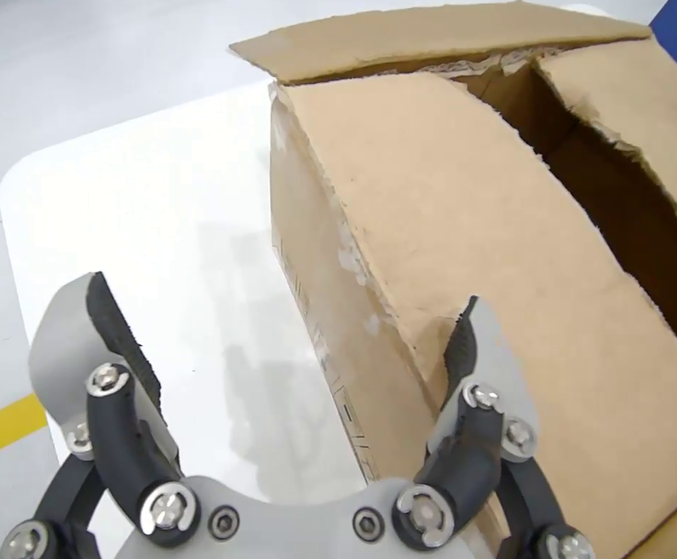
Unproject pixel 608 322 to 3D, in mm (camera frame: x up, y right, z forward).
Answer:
(-18, 110, 150)

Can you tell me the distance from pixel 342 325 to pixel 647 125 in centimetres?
21.6

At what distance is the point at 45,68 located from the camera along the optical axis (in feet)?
4.043

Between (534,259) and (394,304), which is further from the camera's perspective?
(534,259)

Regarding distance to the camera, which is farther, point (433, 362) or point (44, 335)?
point (433, 362)

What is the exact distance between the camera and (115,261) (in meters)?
0.276

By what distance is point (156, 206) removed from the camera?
0.306 meters

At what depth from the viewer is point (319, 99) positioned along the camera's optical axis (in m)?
0.172

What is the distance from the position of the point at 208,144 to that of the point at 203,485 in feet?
1.184

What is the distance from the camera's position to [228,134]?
1.179ft

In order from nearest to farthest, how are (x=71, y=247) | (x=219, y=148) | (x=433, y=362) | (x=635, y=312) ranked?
1. (x=433, y=362)
2. (x=635, y=312)
3. (x=71, y=247)
4. (x=219, y=148)

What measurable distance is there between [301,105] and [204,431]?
0.723ft

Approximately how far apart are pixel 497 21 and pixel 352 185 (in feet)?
0.637

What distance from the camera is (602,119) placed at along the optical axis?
0.680 ft

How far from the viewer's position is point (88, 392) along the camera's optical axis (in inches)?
2.72

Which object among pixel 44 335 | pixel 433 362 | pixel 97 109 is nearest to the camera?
pixel 44 335

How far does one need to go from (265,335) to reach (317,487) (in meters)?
0.115

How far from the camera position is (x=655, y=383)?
137mm

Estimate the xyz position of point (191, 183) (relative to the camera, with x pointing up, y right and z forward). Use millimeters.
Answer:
(95, -145, 324)

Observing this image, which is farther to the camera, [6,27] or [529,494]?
[6,27]

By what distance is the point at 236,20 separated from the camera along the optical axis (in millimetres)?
1526

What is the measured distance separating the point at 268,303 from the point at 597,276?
21.4cm

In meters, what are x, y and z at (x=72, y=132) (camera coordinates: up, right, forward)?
(0.543, -0.965, 1.115)
